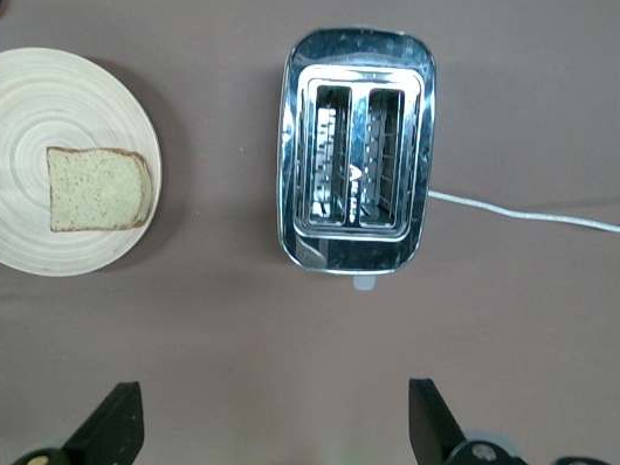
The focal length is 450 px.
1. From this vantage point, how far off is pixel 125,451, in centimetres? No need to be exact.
About 14 centimetres
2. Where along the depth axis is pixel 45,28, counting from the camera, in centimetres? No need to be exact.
About 60 centimetres
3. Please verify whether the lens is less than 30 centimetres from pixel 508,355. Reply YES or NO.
NO
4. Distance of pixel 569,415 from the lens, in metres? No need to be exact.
About 0.71 metres
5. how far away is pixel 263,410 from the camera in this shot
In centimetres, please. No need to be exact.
About 71 centimetres
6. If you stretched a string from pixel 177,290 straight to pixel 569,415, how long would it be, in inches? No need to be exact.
About 25 inches
